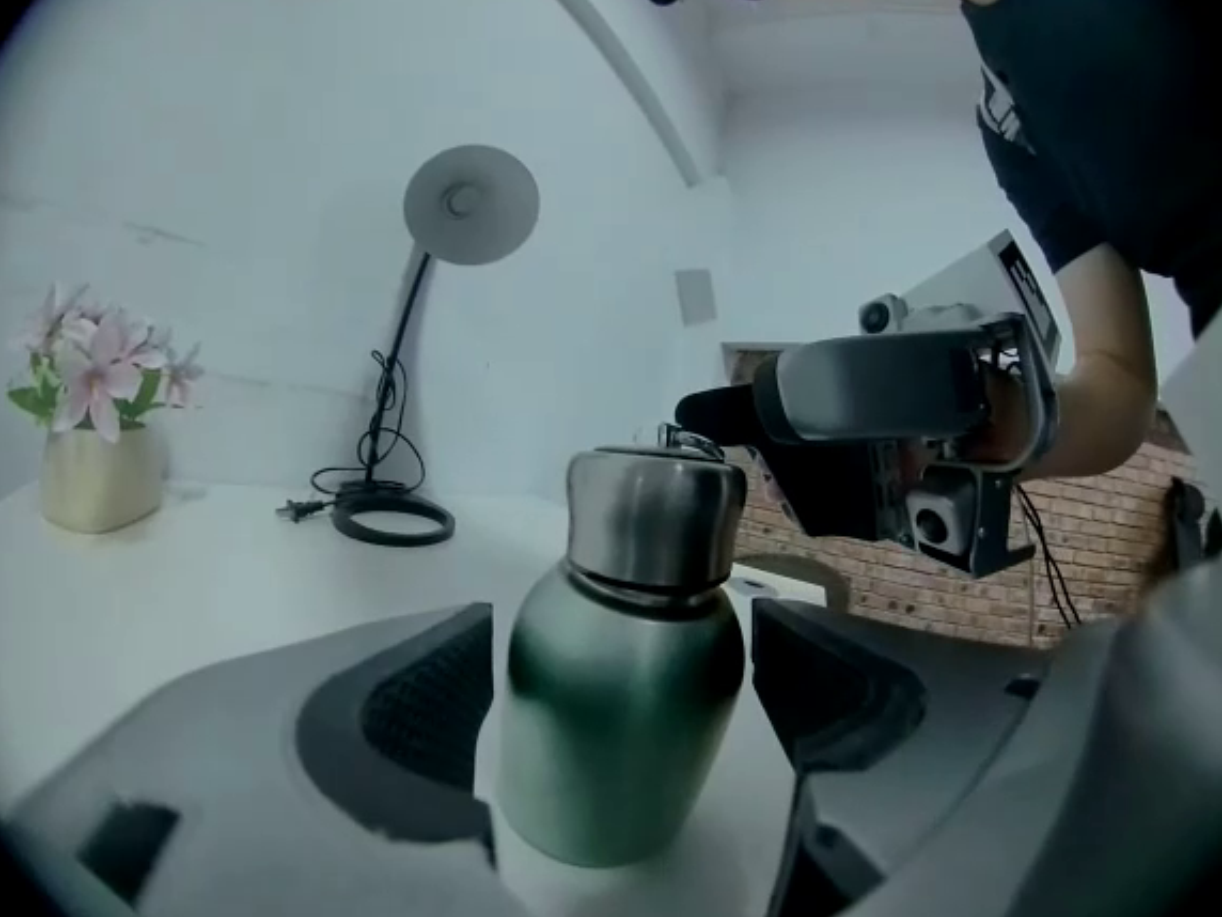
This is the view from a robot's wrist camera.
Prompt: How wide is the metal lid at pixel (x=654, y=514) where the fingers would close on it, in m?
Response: 0.049 m

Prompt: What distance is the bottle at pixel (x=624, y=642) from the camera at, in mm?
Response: 78 mm

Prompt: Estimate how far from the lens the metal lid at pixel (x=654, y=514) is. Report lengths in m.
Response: 0.082 m

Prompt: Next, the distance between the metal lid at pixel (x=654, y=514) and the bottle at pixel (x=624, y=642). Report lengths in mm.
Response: 36 mm

